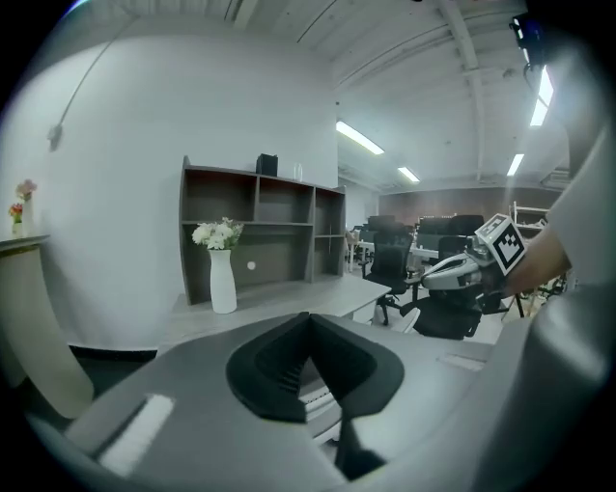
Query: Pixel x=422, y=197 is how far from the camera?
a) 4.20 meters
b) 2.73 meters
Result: a
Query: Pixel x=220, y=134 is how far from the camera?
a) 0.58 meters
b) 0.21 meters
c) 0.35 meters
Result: a
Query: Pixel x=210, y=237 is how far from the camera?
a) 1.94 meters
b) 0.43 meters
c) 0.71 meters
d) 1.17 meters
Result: b
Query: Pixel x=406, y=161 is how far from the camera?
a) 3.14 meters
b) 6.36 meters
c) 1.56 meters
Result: a
